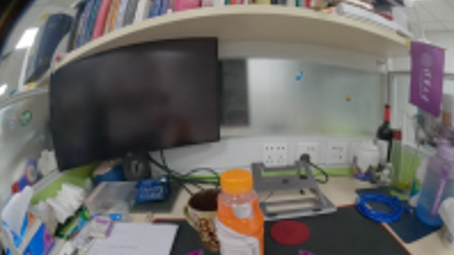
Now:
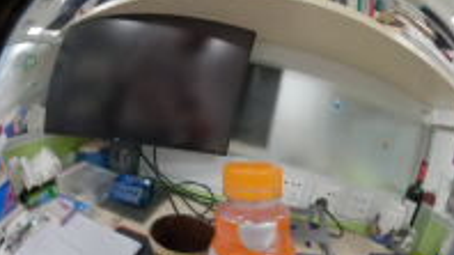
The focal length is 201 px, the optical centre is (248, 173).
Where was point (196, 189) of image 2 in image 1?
[202, 174]
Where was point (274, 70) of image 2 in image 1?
[238, 61]
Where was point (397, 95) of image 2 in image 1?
[350, 54]
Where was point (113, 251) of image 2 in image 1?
[159, 236]
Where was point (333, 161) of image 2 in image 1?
[306, 122]
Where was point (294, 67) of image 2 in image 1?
[255, 55]
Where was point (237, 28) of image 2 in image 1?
[201, 38]
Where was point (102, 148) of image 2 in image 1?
[114, 166]
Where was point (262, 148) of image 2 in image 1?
[246, 125]
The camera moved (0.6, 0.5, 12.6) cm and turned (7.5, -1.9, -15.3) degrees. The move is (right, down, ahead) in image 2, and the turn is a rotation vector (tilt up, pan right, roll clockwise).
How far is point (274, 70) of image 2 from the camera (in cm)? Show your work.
Match in image 1: (238, 61)
Lens distortion: too large to triangulate
Depth ≈ 47.9 cm
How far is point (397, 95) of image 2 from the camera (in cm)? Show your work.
Match in image 1: (350, 54)
Lens distortion: too large to triangulate
Depth ≈ 45.1 cm
